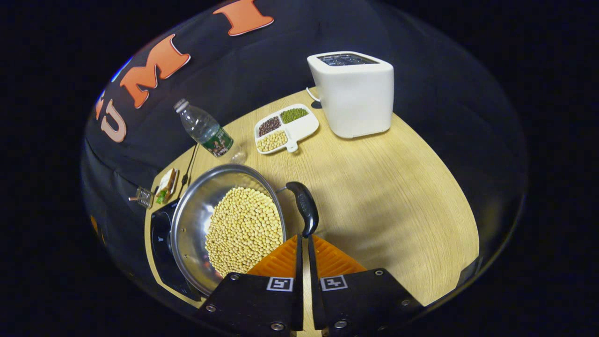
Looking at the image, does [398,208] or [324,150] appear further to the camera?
[324,150]

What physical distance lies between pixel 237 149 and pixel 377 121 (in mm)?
267

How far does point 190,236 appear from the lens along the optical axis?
0.232 m

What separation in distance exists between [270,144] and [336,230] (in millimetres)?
201

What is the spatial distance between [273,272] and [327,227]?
0.115 m

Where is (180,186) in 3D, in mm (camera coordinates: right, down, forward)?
(-344, 11, 366)

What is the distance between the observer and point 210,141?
23.6 cm

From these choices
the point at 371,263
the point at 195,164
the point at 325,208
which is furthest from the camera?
the point at 195,164

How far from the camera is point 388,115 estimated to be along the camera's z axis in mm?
197

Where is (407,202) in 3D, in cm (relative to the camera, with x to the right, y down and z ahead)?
(14.7, 2.8, 16.3)

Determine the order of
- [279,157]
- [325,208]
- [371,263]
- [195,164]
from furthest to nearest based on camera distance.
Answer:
[195,164] → [279,157] → [325,208] → [371,263]

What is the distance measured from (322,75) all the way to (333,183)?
0.170m

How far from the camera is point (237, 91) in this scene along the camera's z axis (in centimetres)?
42.4

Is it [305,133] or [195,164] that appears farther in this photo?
[195,164]

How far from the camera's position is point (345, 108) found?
0.192 m

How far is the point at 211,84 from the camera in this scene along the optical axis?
0.366 m

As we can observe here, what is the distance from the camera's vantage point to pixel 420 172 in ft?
0.572

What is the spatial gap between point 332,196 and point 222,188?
0.195 metres

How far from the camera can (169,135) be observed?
0.451 metres

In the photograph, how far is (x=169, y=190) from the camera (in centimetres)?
36.3

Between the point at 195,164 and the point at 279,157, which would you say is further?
the point at 195,164

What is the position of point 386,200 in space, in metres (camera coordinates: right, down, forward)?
(0.118, 0.025, 0.175)

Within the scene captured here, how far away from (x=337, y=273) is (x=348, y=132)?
226 millimetres
